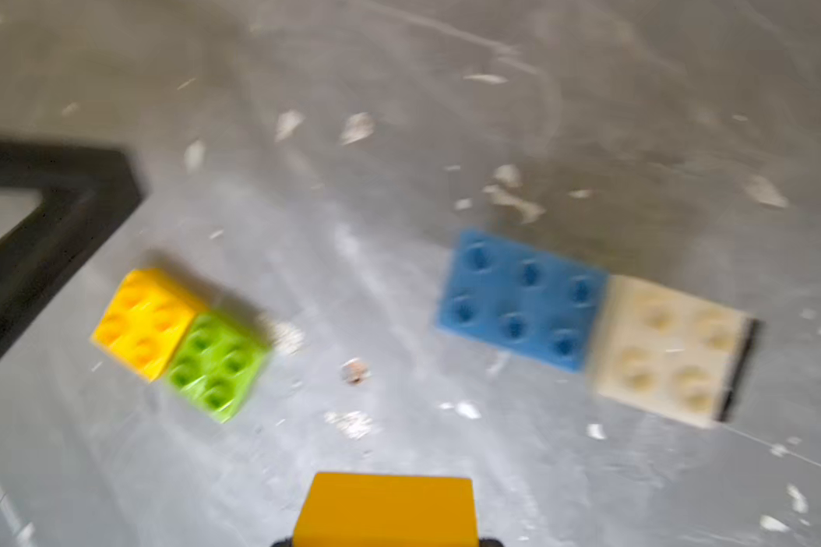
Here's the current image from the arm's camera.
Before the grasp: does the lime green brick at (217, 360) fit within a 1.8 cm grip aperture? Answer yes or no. no
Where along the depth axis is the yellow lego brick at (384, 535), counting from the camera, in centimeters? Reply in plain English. Its depth is about 8.1 cm.
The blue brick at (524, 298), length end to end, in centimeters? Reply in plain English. Maybe 4.7 cm.
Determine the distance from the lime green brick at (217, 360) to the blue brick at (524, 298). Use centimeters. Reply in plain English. 12.6 cm
